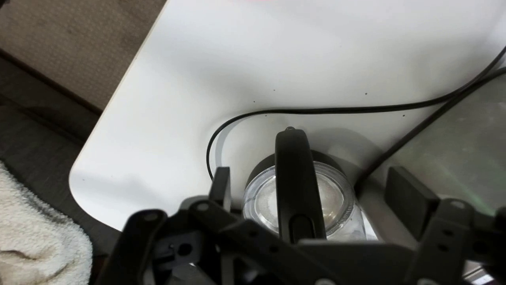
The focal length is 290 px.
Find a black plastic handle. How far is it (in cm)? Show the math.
Location: (299, 203)
Opposite edges: (276, 187), (316, 181)
Apparent span = √((316 − 276)² + (187 − 181)²) = 40 px
True span ≈ 3.5 cm
Depth = focal length × true span / apparent span = 290 × 3.5 / 40 = 25.4 cm
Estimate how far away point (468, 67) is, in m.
0.33
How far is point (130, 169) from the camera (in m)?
0.42
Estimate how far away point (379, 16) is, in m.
0.31
